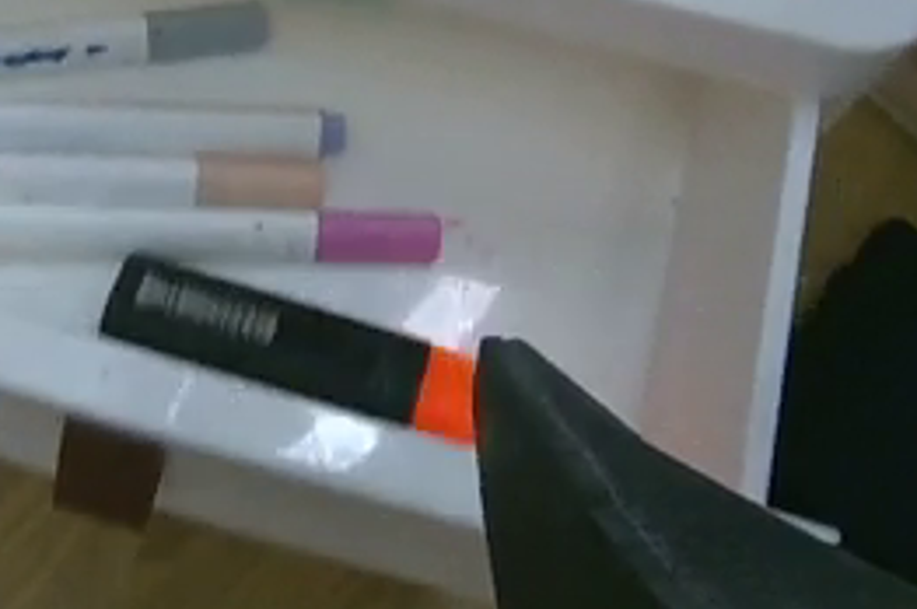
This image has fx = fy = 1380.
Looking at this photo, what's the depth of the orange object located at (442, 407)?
approximately 31cm
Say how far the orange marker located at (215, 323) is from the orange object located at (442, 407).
approximately 5cm
